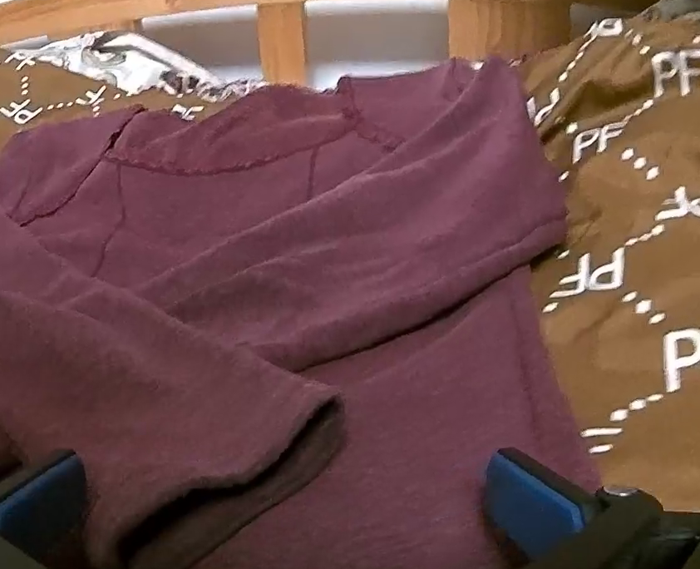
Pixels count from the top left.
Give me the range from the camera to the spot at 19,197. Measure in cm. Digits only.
40.6
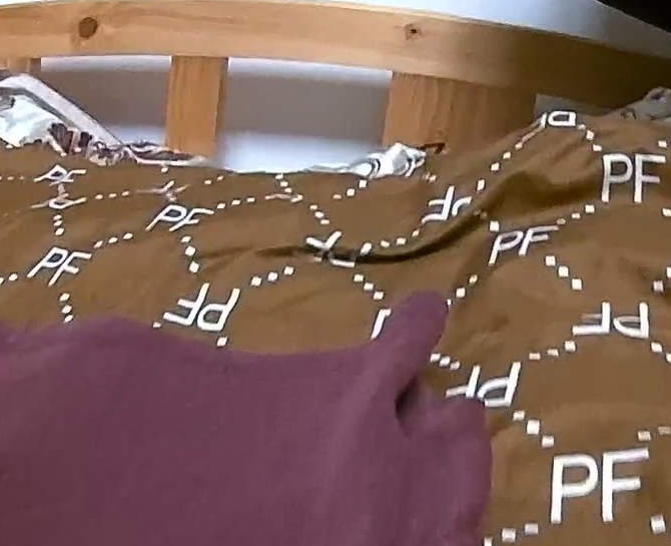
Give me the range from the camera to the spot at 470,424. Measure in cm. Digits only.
25.0
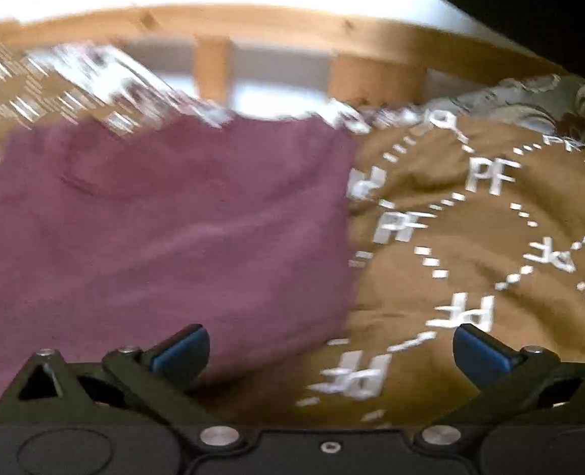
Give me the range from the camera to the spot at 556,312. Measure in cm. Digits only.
15.9
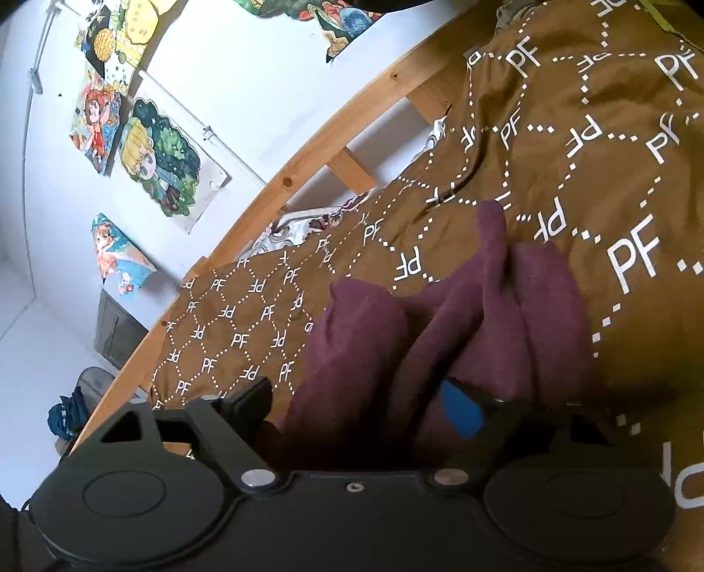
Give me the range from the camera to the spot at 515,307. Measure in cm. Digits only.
14.5
